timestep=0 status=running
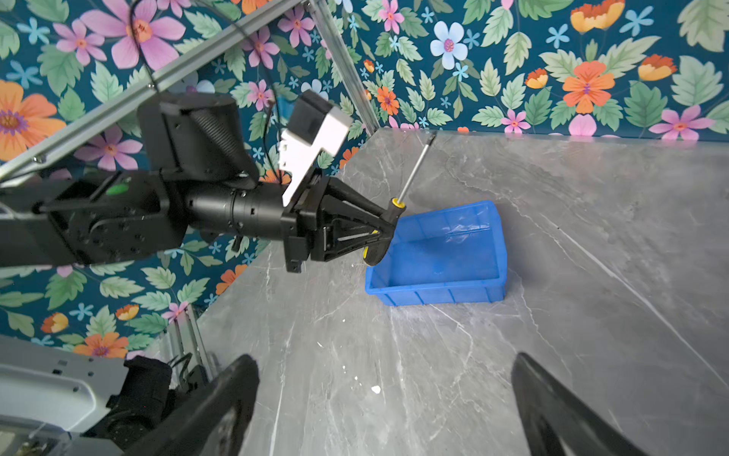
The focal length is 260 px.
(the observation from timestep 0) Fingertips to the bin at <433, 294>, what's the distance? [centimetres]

Roughly 27.8 centimeters.

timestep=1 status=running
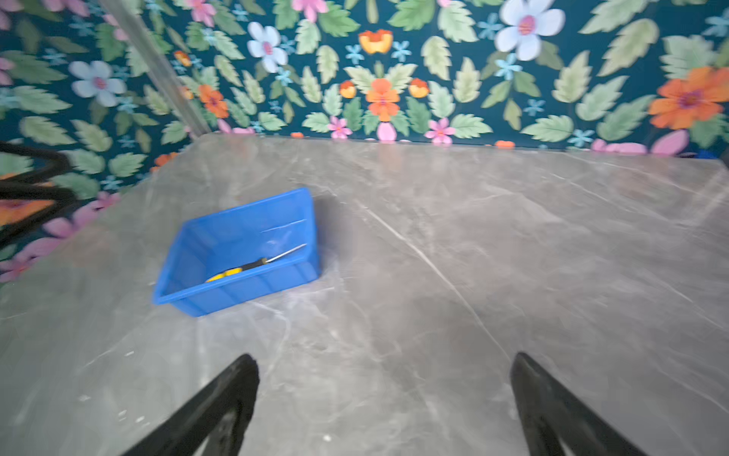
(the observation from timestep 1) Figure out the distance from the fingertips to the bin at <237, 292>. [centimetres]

30.5 centimeters, roughly.

